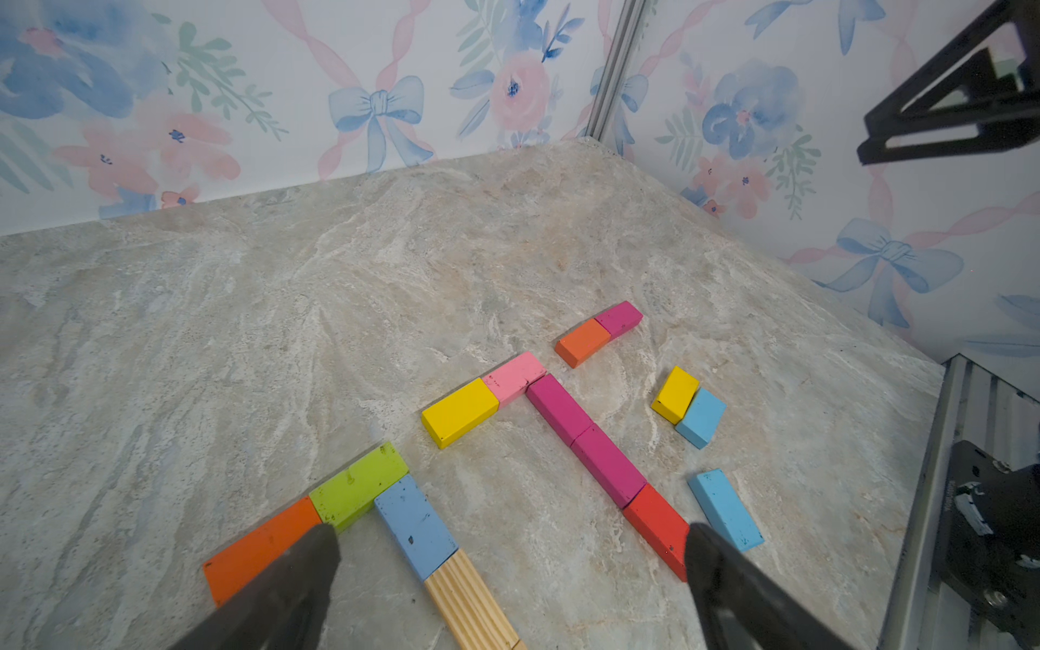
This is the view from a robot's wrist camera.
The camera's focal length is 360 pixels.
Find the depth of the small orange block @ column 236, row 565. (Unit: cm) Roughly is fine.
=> 22
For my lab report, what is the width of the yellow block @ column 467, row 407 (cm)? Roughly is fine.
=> 3
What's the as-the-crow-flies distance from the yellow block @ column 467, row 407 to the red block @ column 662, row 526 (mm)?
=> 174
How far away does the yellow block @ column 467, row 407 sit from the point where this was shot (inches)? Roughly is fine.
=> 12
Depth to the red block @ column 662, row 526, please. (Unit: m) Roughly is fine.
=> 0.28
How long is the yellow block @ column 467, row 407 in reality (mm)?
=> 61
